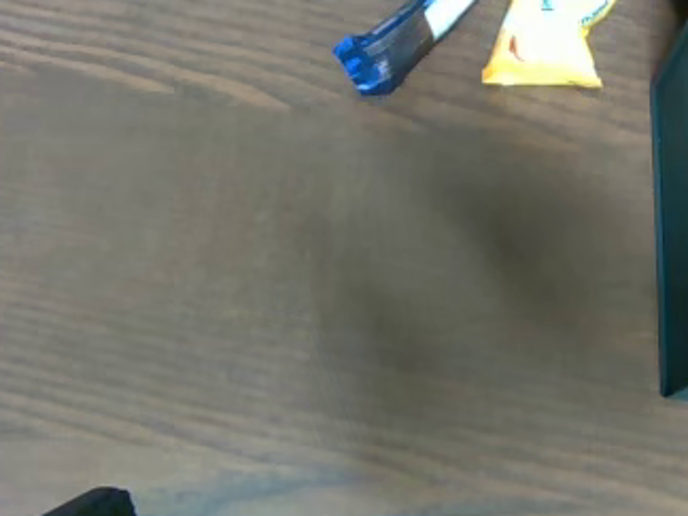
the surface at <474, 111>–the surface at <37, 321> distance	24.0cm
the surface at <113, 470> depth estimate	31.5cm
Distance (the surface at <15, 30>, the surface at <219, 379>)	22.9cm
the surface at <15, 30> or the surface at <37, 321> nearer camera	The surface at <37, 321>
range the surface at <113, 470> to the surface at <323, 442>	9.1cm
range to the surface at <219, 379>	32.7cm
